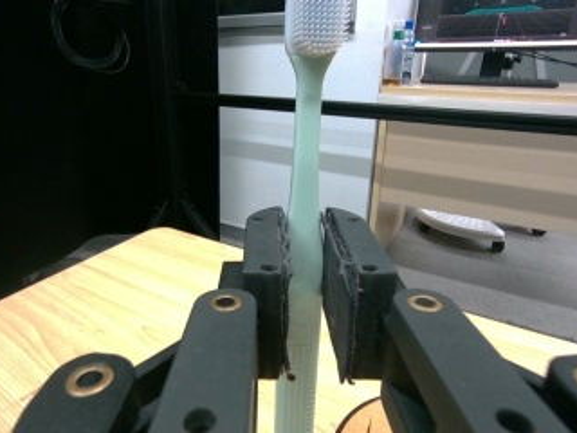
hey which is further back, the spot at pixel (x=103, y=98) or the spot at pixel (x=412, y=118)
the spot at pixel (x=103, y=98)
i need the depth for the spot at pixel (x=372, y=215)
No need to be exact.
1593 mm
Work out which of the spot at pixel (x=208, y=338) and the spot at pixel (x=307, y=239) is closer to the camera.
the spot at pixel (x=208, y=338)
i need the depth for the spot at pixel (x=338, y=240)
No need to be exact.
94 mm
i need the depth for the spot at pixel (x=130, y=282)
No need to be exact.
435 mm
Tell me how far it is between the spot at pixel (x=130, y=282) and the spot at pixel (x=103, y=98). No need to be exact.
1219 mm
